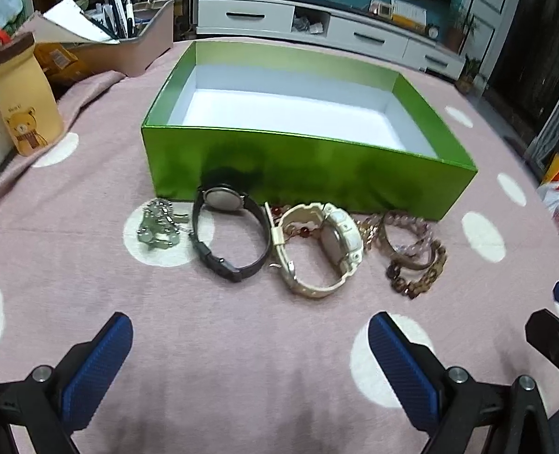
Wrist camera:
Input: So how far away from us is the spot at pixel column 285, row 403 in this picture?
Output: Roughly 14.9 centimeters.
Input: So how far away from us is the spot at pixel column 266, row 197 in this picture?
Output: Roughly 22.8 centimeters.
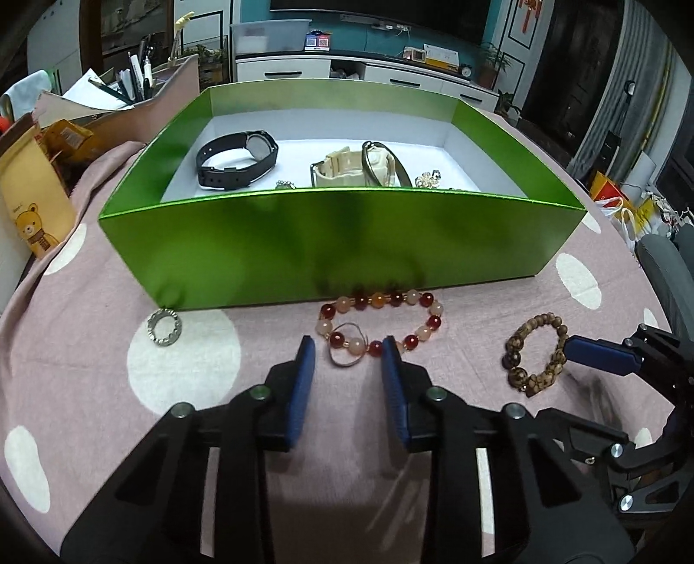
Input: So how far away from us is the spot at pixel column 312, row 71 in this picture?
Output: Roughly 132.3 centimeters.
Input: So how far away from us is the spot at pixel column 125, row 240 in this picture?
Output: Roughly 8.3 centimeters.
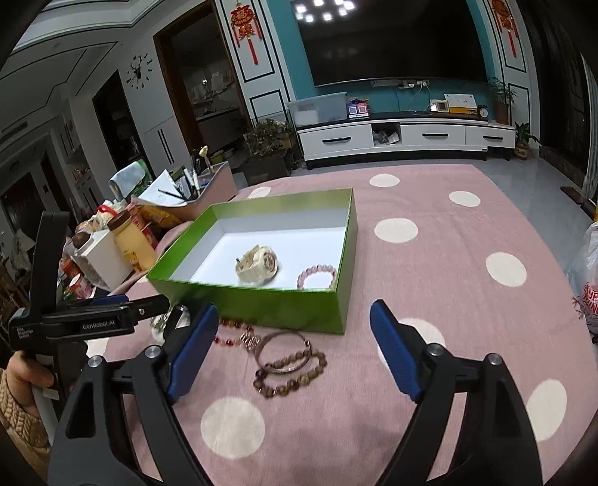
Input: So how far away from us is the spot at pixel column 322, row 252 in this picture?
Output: Roughly 34.8 centimeters.
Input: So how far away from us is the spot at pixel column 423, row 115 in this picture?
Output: Roughly 141.9 centimeters.
